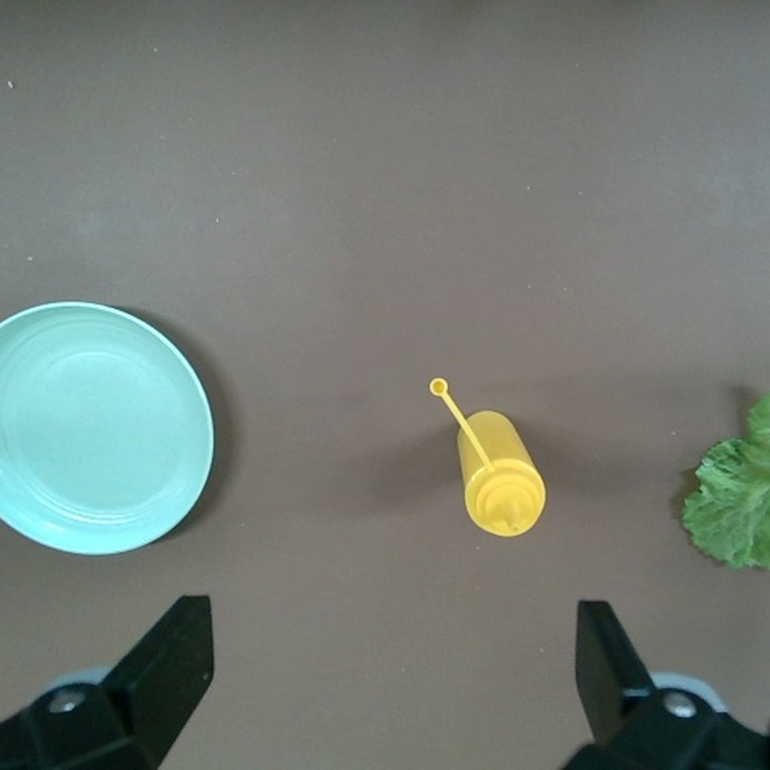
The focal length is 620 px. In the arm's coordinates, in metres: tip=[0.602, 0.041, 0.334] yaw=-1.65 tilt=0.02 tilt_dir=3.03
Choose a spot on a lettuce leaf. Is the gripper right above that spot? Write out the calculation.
Lettuce leaf: at (761, 493)
Where the gripper would land: (424, 405)
Offset right in the image ≈ 0.266 m
Offset up in the image ≈ -0.072 m
Image right, in the arm's axes = (cos(yaw), sin(yaw)) = (cos(-1.65), sin(-1.65)) = (-0.079, -0.997)
Image up, in the arm's axes = (-sin(yaw), cos(yaw)) = (0.997, -0.079)
Move = offset right * image right + offset up * image up = 0.266 * (-0.079, -0.997) + (-0.072) * (0.997, -0.079) = (-0.093, -0.260) m
Goal = tip + move = (0.602, 0.041) + (-0.093, -0.260) = (0.509, -0.219) m
Length of the move = sqrt((-0.093)^2 + (-0.260)^2) = 0.276 m
Lined up (within 0.02 m)? 0.276 >= 0.02, so no
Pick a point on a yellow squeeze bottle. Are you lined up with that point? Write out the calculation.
Yellow squeeze bottle: at (504, 482)
Where the gripper would land: (424, 405)
Offset right in the image ≈ 0.048 m
Offset up in the image ≈ -0.020 m
Image right, in the arm's axes = (cos(yaw), sin(yaw)) = (cos(-1.65), sin(-1.65)) = (-0.079, -0.997)
Image up, in the arm's axes = (-sin(yaw), cos(yaw)) = (0.997, -0.079)
Move = offset right * image right + offset up * image up = 0.048 * (-0.079, -0.997) + (-0.020) * (0.997, -0.079) = (-0.024, -0.046) m
Goal = tip + move = (0.602, 0.041) + (-0.024, -0.046) = (0.578, -0.005) m
Length of the move = sqrt((-0.024)^2 + (-0.046)^2) = 0.052 m
Lined up (within 0.02 m)? 0.052 >= 0.02, so no
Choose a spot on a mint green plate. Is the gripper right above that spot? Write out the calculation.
Mint green plate: at (82, 424)
Where the gripper would land: (424, 405)
Offset right in the image ≈ -0.273 m
Offset up in the image ≈ -0.009 m
Image right, in the arm's axes = (cos(yaw), sin(yaw)) = (cos(-1.65), sin(-1.65)) = (-0.079, -0.997)
Image up, in the arm's axes = (-sin(yaw), cos(yaw)) = (0.997, -0.079)
Move = offset right * image right + offset up * image up = -0.273 * (-0.079, -0.997) + (-0.009) * (0.997, -0.079) = (0.013, 0.273) m
Goal = tip + move = (0.602, 0.041) + (0.013, 0.273) = (0.615, 0.314) m
Length of the move = sqrt(0.013^2 + 0.273^2) = 0.273 m
Lined up (within 0.02 m)? 0.273 >= 0.02, so no
